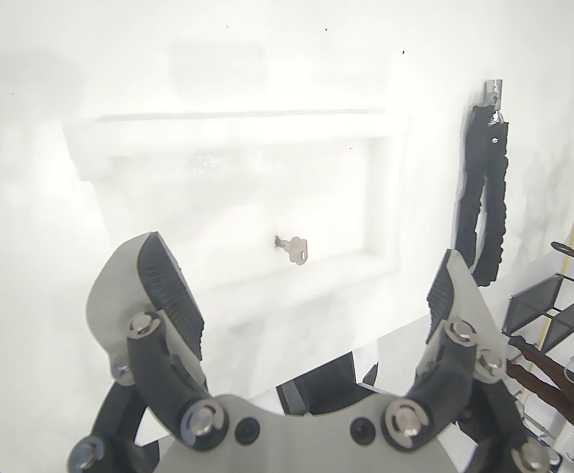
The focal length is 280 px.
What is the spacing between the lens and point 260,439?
57 millimetres

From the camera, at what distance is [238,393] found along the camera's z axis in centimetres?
31.4

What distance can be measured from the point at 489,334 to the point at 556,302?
11.880ft

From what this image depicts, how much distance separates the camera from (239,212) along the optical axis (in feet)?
0.808

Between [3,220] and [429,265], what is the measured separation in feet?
1.455

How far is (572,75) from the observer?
14.93 inches

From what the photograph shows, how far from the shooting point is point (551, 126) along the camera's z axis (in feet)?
1.293

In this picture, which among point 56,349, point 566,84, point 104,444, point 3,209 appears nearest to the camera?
point 104,444

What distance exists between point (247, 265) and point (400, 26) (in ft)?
0.905

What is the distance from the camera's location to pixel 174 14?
0.188 m

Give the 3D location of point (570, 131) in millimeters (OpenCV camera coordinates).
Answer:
(495, -186, 421)

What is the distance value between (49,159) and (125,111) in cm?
5.9

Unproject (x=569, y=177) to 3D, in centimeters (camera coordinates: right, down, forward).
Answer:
(53.5, -11.3, 46.2)

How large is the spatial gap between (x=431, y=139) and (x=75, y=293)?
0.382 metres

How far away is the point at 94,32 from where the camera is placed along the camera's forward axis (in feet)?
0.574

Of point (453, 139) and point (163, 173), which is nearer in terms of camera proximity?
point (163, 173)

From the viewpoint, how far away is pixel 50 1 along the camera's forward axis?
0.530 feet

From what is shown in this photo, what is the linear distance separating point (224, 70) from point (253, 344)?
262 mm

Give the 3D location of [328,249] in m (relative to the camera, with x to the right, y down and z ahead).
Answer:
(0.046, 0.014, 0.301)

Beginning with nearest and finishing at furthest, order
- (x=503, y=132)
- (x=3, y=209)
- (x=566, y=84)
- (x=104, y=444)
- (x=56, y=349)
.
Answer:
1. (x=104, y=444)
2. (x=3, y=209)
3. (x=56, y=349)
4. (x=503, y=132)
5. (x=566, y=84)

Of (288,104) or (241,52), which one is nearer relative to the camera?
(241,52)

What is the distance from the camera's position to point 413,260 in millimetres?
362

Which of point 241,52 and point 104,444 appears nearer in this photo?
point 104,444
